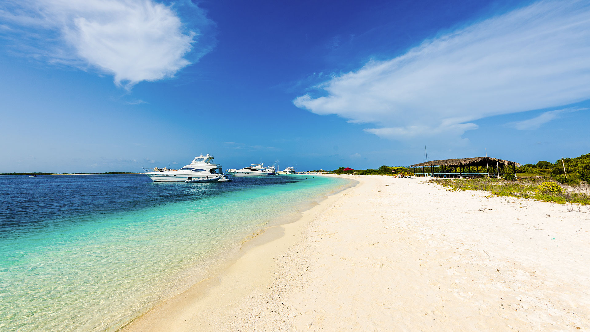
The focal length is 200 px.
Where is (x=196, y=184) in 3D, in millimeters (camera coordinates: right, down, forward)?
(-19488, 3618, 40281)

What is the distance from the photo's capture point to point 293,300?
3846 millimetres

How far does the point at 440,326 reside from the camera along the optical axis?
2867mm

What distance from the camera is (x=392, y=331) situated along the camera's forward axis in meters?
2.87

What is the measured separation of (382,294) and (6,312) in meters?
7.15

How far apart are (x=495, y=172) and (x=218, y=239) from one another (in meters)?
34.4

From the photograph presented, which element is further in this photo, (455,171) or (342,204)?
(455,171)

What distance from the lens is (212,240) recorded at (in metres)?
7.88

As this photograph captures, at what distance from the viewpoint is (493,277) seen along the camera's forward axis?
12.8 feet

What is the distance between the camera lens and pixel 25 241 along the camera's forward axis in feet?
26.1

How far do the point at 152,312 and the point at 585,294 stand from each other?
24.4ft

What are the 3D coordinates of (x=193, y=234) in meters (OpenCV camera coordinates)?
(-4.33, 2.89, 8.65)

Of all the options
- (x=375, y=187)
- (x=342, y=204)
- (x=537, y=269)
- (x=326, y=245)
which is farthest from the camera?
(x=375, y=187)

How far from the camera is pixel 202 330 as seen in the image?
331 cm

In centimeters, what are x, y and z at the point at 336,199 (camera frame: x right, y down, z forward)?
(342, 281, 1698)

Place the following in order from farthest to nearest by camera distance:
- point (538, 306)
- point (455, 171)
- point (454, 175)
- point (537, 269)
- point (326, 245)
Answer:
1. point (455, 171)
2. point (454, 175)
3. point (326, 245)
4. point (537, 269)
5. point (538, 306)

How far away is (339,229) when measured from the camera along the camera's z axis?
809 cm

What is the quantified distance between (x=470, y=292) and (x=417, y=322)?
4.60ft

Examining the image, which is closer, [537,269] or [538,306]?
[538,306]

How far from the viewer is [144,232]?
8953 millimetres

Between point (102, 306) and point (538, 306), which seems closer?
point (538, 306)

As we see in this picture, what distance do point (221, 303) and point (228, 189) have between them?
27.6 meters

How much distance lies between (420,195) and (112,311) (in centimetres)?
1649
